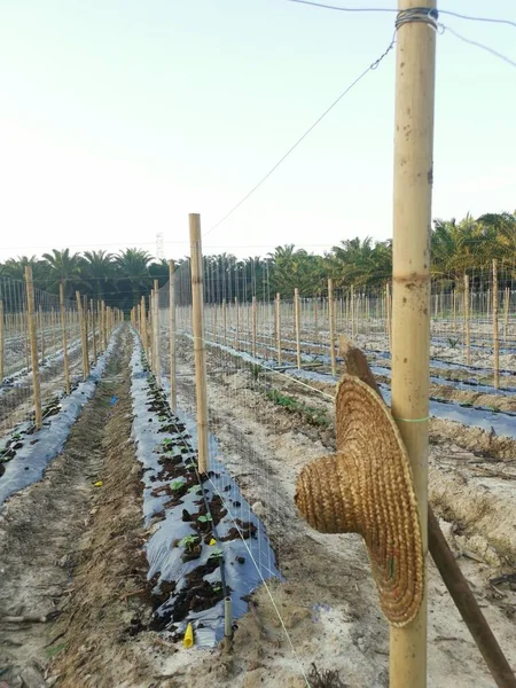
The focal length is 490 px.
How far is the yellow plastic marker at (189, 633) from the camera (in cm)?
266.0
